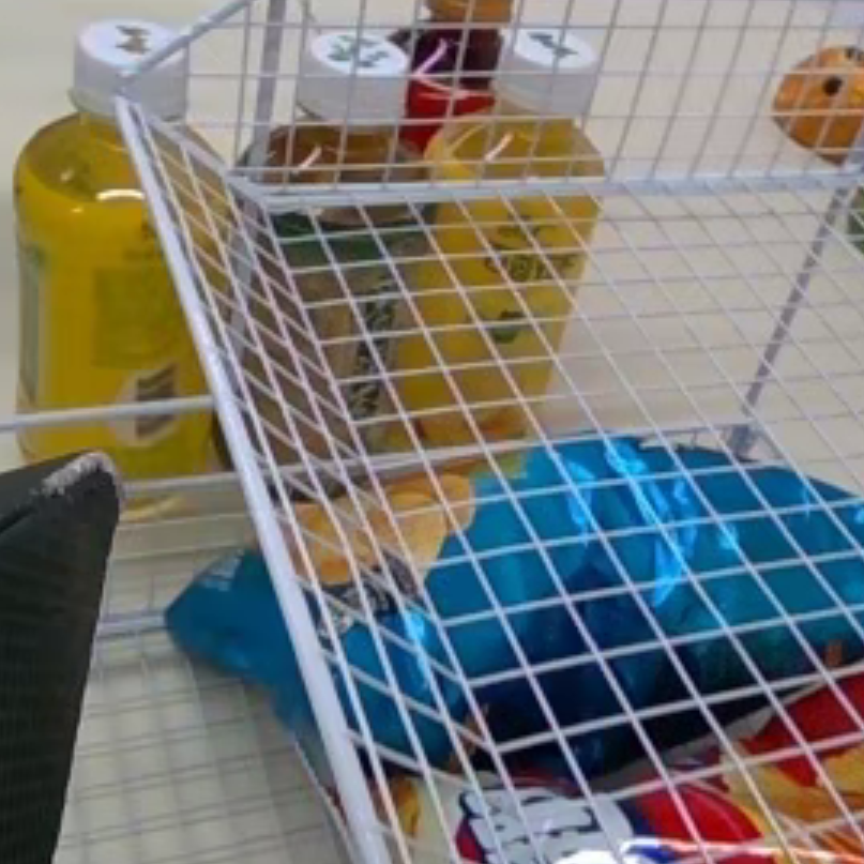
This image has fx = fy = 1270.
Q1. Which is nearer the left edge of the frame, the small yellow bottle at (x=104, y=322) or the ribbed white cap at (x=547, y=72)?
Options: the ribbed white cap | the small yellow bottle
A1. the small yellow bottle

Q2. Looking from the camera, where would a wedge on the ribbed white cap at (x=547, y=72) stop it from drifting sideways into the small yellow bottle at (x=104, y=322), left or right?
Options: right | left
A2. left

